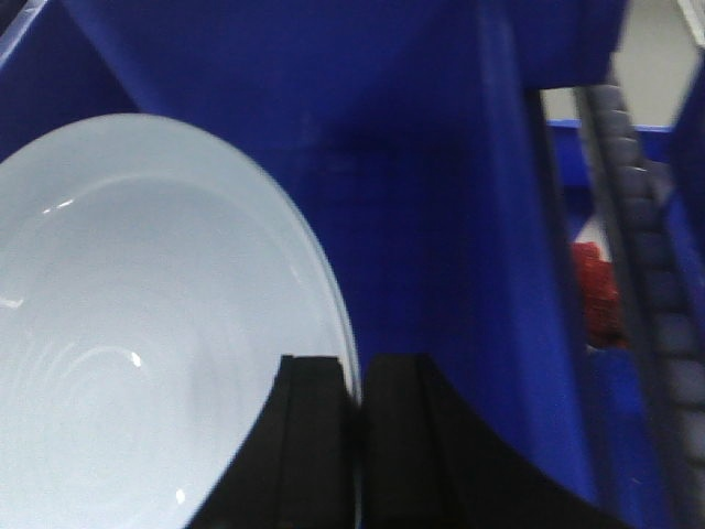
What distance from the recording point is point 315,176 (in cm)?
51.2

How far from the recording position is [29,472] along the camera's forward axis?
16.8 centimetres

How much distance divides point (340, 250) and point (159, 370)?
0.310 metres

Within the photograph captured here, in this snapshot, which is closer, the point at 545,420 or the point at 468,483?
the point at 468,483

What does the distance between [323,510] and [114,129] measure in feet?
0.435

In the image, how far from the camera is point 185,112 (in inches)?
20.10

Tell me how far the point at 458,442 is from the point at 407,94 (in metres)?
0.413

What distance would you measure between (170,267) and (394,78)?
0.337 metres

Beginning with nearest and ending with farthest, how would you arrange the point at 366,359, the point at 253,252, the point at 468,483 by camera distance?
the point at 468,483 < the point at 253,252 < the point at 366,359

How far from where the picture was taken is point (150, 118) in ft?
0.520

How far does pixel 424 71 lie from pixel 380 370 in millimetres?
378

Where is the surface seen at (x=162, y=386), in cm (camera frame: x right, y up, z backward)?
(-5.5, -4.1, -16.0)

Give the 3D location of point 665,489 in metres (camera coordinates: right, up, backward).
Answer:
(0.203, -0.157, -0.354)

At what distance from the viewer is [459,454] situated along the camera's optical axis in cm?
7.9

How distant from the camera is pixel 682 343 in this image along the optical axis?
39.6 centimetres

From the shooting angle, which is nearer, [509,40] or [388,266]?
[509,40]

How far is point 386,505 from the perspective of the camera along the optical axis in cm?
7.4

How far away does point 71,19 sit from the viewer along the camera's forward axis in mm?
453

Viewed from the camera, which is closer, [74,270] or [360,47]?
[74,270]

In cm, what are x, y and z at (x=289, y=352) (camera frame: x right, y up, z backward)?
(-1.6, -2.8, -14.5)

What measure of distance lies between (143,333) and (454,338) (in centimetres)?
28.1

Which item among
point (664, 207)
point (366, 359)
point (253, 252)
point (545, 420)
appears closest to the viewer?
point (253, 252)

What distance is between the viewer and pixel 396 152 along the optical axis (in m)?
0.512
